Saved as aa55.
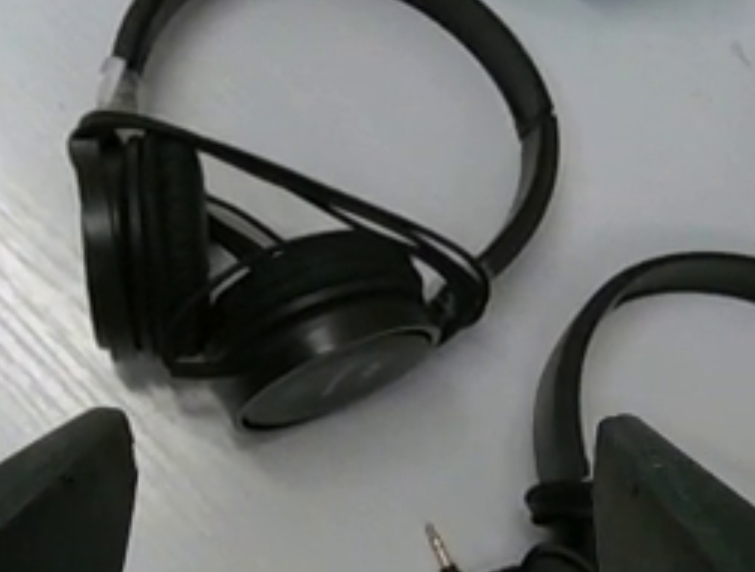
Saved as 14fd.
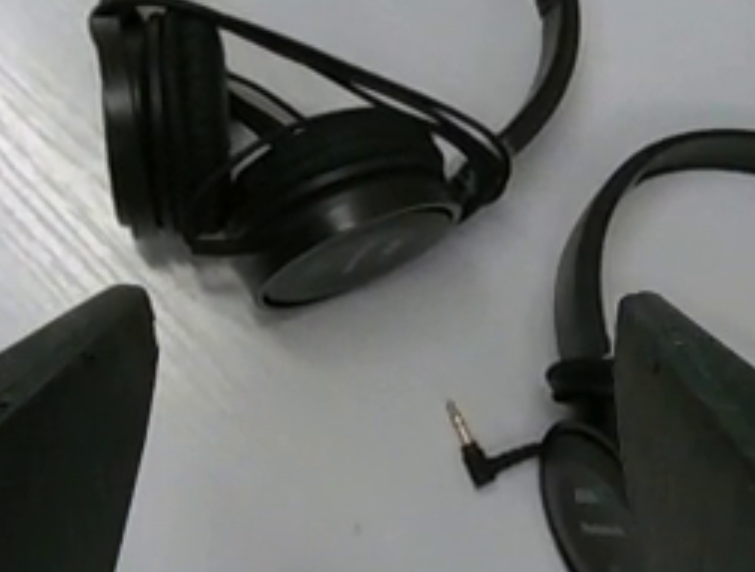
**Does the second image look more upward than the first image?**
no

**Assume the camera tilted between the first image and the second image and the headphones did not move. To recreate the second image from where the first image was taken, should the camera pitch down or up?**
down

